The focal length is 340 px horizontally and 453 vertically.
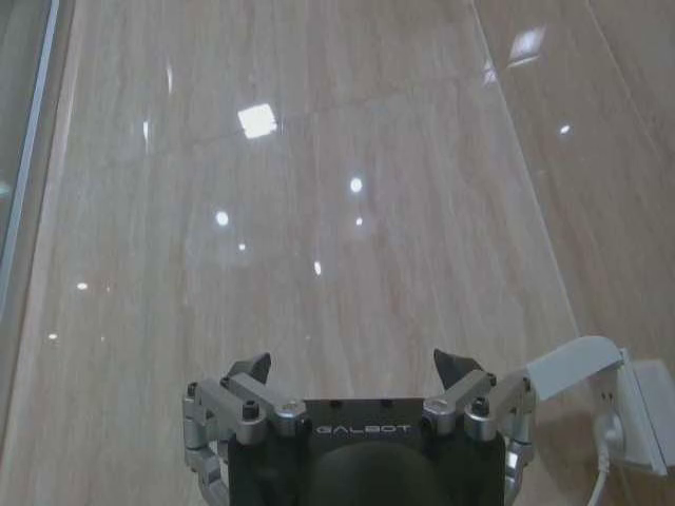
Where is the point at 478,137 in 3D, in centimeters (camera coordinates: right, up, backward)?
(27.5, 17.9, -68.2)

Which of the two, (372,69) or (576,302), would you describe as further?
(372,69)

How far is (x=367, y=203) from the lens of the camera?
670 mm

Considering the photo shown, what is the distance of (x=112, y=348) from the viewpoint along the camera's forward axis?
0.631 meters

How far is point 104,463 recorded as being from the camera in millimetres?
562

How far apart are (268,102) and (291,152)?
138mm

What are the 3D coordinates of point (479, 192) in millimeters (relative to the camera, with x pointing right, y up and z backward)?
(259, 91, -638)

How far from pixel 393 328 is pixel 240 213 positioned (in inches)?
14.03

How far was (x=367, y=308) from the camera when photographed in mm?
598

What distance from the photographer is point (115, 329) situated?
64.3 cm

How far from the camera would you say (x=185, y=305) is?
643 millimetres

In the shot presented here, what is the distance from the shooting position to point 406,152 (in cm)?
69.3

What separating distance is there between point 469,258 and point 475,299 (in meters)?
0.058

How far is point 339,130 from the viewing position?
2.421ft

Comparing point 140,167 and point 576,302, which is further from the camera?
point 140,167

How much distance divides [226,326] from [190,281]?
4.27 inches

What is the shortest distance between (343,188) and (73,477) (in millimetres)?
604

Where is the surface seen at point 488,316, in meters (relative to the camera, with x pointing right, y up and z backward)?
(0.246, -0.075, -0.567)

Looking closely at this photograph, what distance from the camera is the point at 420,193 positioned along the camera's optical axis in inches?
25.97

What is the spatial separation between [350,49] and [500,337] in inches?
23.14
